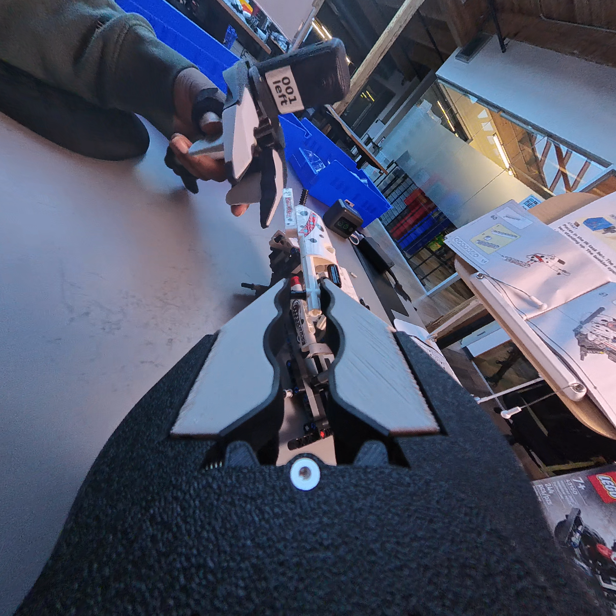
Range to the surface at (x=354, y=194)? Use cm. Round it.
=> around 69 cm
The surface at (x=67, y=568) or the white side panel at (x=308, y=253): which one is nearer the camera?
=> the surface at (x=67, y=568)
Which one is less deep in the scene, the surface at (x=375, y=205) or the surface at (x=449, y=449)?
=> the surface at (x=449, y=449)
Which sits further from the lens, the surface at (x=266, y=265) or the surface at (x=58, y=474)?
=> the surface at (x=266, y=265)
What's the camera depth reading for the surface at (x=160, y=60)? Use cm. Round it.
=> around 23 cm
